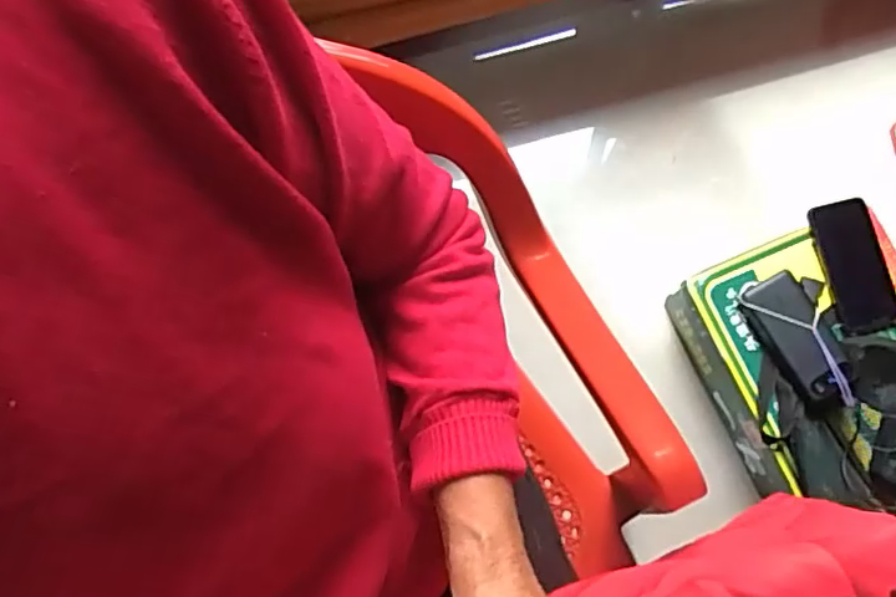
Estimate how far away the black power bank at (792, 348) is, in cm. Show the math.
Endpoints: (760, 281), (835, 404)
Real span ≈ 17.5 cm
Apparent span = √((835 - 760)² + (404 - 281)²) = 144 px
Focal length ≈ 700 px
Distance = focal length · real span / apparent span = 700 · 17.5 / 144 = 85.1 cm
